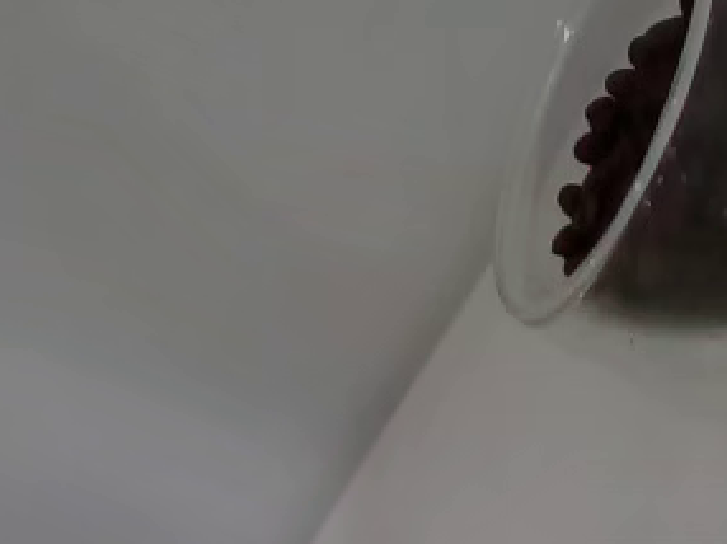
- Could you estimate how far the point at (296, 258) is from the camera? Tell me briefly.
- The depth is 63.4 centimetres.
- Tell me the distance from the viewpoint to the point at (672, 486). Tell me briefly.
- I'd estimate 38.6 centimetres.
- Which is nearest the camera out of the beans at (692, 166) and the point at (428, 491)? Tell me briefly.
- Going with the beans at (692, 166).
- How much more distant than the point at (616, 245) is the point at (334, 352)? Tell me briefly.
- That's about 40.1 centimetres.
